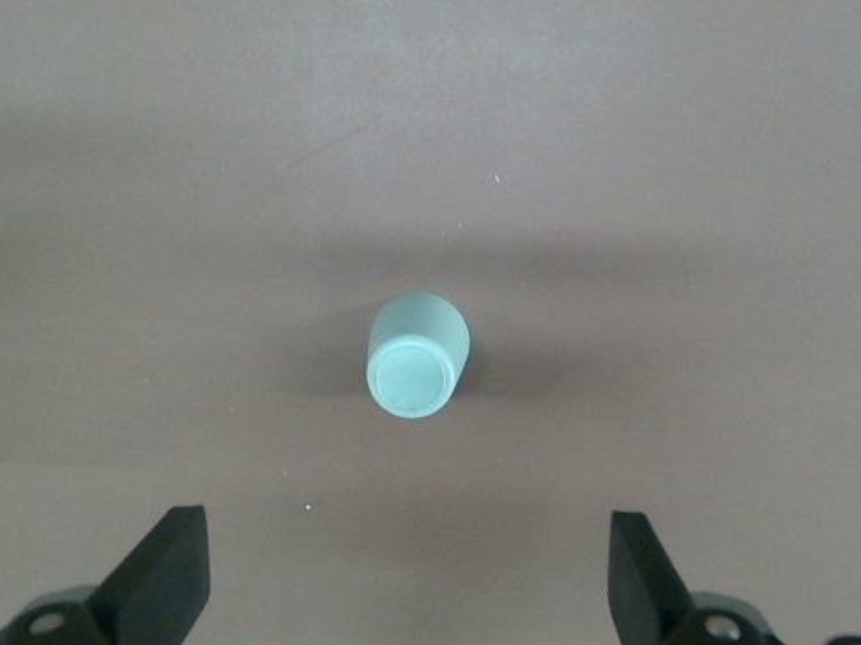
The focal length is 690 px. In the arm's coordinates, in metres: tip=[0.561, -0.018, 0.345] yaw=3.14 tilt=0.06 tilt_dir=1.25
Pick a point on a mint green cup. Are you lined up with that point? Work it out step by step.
Mint green cup: at (418, 334)
Spot straight below the gripper: (449, 277)
Offset right in the picture ≈ -0.019 m
Offset up in the picture ≈ -0.024 m
Picture right, in the arm's axes = (cos(yaw), sin(yaw)) = (cos(3.14), sin(3.14)) = (-1.000, 0.002)
Picture up, in the arm's axes = (-sin(yaw), cos(yaw)) = (-0.002, -1.000)
Move = offset right · picture right + offset up · picture up = -0.019 · (-1.000, 0.002) + (-0.024) · (-0.002, -1.000) = (0.019, 0.024) m
Target = tip + move = (0.561, -0.018) + (0.019, 0.024) = (0.580, 0.006) m
Distance to move = √(0.019² + 0.024²) = 0.031 m
Lined up (within 0.02 m)? 0.031 ≥ 0.02, so no
